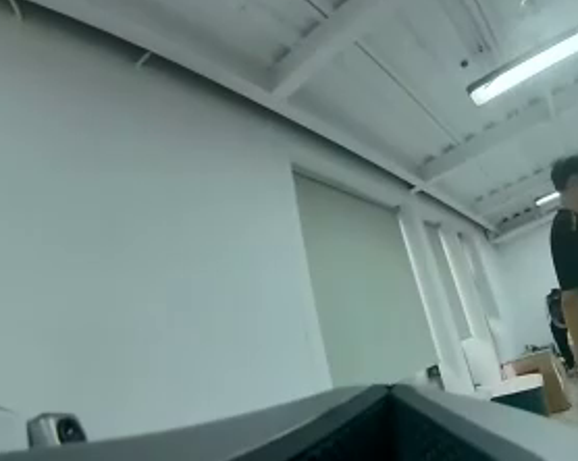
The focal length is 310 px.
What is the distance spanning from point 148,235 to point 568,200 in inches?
72.60

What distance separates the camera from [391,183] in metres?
2.93

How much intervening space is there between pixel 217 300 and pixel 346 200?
5.277 ft

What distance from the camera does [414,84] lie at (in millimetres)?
2053

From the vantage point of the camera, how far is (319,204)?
2365mm

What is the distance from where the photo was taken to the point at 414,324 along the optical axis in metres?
2.52

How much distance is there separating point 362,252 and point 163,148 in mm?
1623

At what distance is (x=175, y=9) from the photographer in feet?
4.87

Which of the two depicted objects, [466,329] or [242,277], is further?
[466,329]

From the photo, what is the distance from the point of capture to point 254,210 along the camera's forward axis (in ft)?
5.54

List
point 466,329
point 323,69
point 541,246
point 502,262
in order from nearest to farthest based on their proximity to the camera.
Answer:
point 323,69 → point 466,329 → point 541,246 → point 502,262

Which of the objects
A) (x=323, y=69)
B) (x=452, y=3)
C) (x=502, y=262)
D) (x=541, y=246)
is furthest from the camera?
(x=502, y=262)

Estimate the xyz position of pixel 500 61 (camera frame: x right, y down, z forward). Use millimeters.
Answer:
(1464, -1295, 1783)

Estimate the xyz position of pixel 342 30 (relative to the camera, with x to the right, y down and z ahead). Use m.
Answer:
(0.214, -1.023, 1.442)

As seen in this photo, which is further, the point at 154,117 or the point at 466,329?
the point at 466,329

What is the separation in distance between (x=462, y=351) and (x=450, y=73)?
2.56m

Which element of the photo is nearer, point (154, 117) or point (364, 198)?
point (154, 117)

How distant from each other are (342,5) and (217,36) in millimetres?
702

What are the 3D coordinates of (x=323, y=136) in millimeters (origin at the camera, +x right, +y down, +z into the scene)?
(249, -749, 2448)

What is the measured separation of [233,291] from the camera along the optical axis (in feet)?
4.63

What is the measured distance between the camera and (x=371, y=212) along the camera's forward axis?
283.7 cm

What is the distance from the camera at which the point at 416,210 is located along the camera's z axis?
315.8 centimetres

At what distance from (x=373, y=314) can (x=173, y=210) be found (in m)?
1.54
